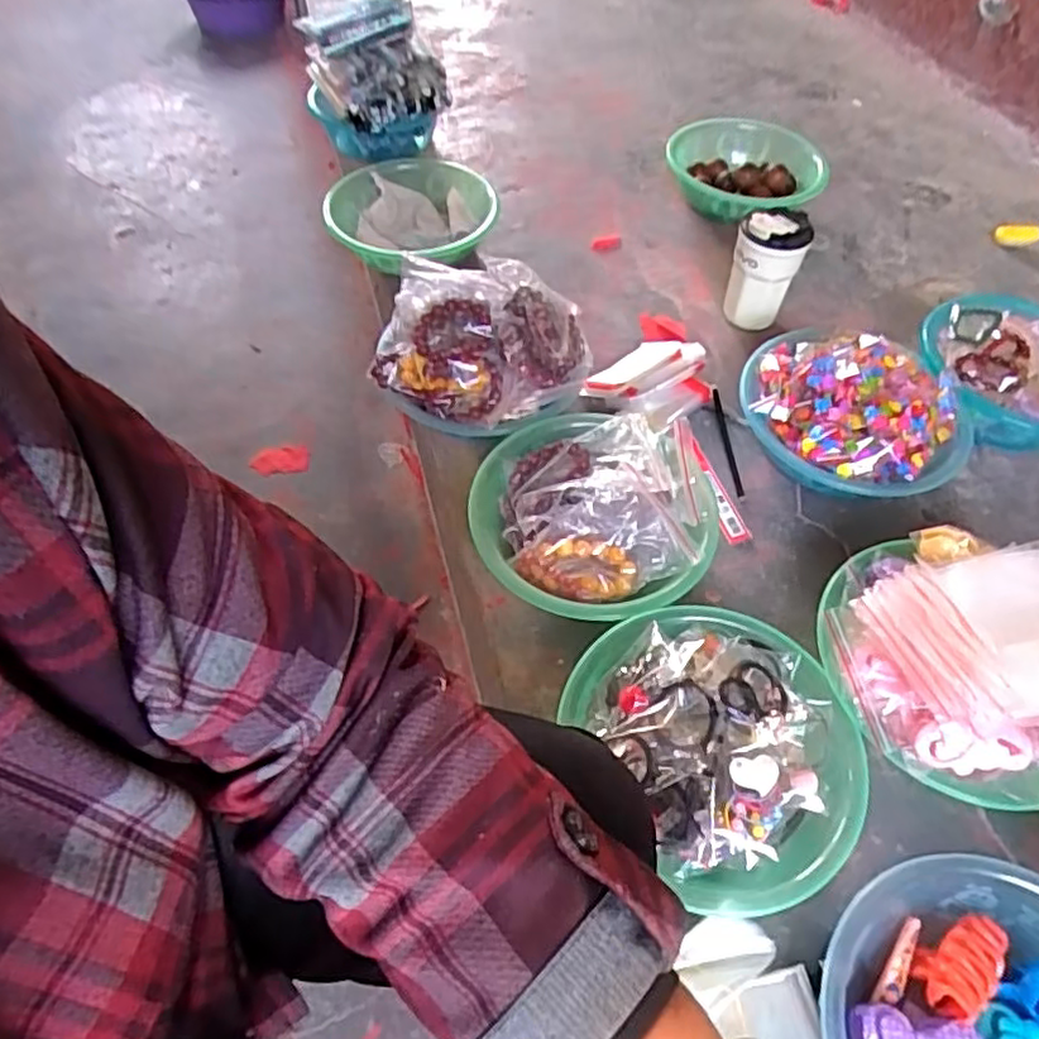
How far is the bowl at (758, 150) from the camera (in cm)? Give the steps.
Endpoints: (669, 168), (829, 168)
True span ≈ 24.4 cm
Apparent span = 829 - 669 = 160 px
Focal length ≈ 730 px
Depth = focal length × true span / apparent span = 730 × 24.4 / 160 = 111.3 cm
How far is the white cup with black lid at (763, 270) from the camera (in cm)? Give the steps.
Endpoints: (780, 210), (756, 331)
True span ≈ 15.6 cm
Apparent span = √((780 - 756)² + (331 - 210)²) = 123 px
Depth = focal length × true span / apparent span = 730 × 15.6 / 123 = 92.6 cm
